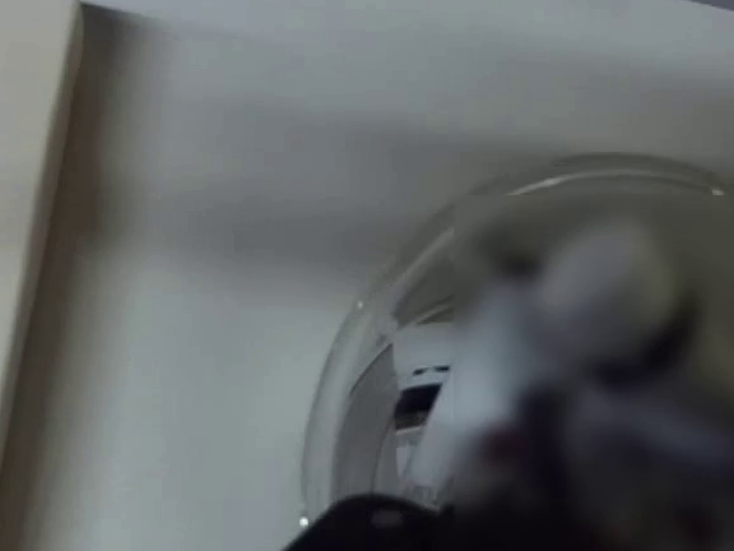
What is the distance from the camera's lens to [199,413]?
8.42 inches

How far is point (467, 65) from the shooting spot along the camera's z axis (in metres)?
0.25

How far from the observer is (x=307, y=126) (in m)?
0.23

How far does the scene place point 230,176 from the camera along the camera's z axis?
0.748 feet

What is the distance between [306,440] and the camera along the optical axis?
0.705 ft

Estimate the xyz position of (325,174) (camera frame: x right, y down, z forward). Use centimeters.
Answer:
(-0.9, -2.4, 23.2)

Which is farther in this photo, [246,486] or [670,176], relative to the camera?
[670,176]

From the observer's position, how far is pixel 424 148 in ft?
0.78

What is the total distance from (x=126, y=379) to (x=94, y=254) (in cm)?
2.9

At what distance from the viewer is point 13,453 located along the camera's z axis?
206 millimetres

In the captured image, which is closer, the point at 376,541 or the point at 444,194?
the point at 376,541

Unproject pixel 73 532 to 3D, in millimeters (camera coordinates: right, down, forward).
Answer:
(-61, 55, 204)

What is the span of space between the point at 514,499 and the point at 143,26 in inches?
6.26

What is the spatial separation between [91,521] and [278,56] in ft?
0.38

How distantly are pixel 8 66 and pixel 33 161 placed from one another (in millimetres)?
19

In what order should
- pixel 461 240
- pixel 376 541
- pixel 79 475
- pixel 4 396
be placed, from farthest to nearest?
pixel 461 240, pixel 79 475, pixel 4 396, pixel 376 541

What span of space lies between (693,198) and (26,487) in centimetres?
17.6

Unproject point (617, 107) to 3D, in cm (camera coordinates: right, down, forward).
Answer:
(6.8, -4.5, 25.0)

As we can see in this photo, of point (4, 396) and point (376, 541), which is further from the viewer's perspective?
point (4, 396)

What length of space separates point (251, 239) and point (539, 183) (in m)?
0.07

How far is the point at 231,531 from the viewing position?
0.685ft

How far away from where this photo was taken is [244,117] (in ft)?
0.76

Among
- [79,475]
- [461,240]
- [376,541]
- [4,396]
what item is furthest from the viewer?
[461,240]
